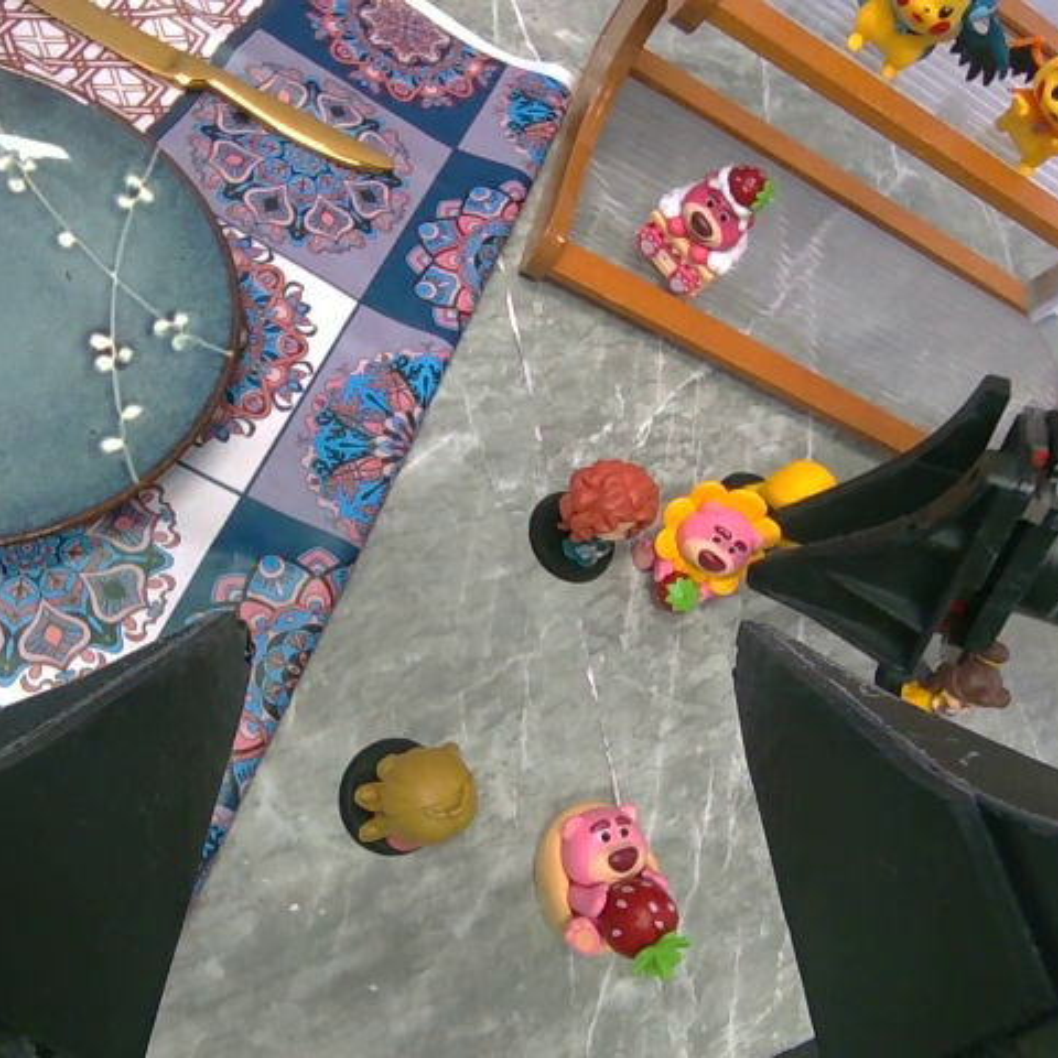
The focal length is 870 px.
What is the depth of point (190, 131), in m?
0.410
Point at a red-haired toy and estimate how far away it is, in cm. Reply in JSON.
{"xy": [607, 505], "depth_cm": 38.2}
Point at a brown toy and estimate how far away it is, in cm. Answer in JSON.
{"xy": [406, 792], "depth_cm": 31.4}
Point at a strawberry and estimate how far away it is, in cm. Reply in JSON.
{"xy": [638, 924], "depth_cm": 33.2}
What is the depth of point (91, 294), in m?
0.361
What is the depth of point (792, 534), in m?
0.423
